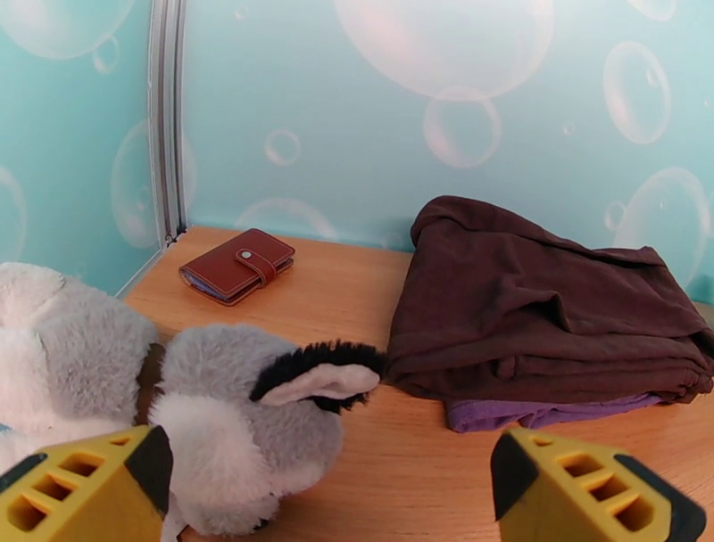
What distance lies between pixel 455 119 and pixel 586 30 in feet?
0.818

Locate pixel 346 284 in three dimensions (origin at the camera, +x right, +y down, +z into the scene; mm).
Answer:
(11, 12, 388)

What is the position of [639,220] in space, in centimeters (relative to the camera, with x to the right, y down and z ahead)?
(48.1, -8.3, 43.2)

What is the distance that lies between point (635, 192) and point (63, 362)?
0.663m

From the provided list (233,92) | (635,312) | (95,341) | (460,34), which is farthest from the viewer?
(233,92)

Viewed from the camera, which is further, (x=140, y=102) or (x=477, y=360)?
(x=140, y=102)

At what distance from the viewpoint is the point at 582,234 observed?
46.2cm

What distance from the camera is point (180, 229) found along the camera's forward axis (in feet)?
1.710

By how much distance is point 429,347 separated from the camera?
25.4cm

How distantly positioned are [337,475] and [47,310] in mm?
190

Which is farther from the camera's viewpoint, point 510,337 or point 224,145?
point 224,145

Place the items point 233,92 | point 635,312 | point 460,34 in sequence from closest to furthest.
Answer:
1. point 635,312
2. point 460,34
3. point 233,92

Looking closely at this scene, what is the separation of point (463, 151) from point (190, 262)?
0.350 metres

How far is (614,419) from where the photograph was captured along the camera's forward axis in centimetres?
23.5

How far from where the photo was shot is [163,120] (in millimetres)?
432

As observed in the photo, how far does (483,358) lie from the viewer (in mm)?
231

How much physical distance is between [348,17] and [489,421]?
44.5 centimetres

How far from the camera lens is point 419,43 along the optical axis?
1.241ft

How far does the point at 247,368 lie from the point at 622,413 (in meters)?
0.320

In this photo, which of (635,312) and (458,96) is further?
(458,96)

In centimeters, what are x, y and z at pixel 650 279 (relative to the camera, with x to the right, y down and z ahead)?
(34.1, 0.7, 29.1)

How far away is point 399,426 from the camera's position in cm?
24.1

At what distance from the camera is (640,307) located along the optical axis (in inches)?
10.31
